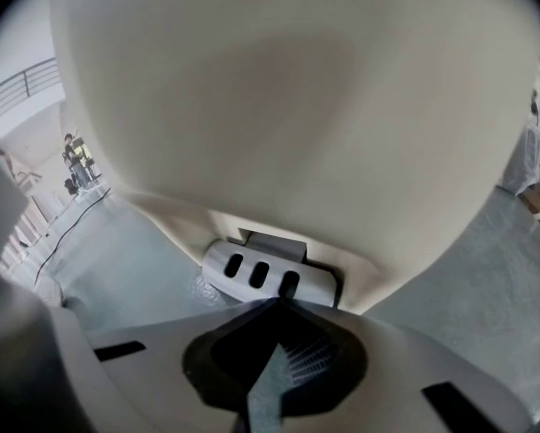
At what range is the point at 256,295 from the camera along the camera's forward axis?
11.7 cm

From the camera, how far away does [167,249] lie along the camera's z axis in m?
0.19

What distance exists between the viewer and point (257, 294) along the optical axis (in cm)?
11.7

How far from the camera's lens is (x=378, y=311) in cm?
11.6

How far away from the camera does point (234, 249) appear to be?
0.13 m

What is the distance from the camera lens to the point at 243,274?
12.3 cm
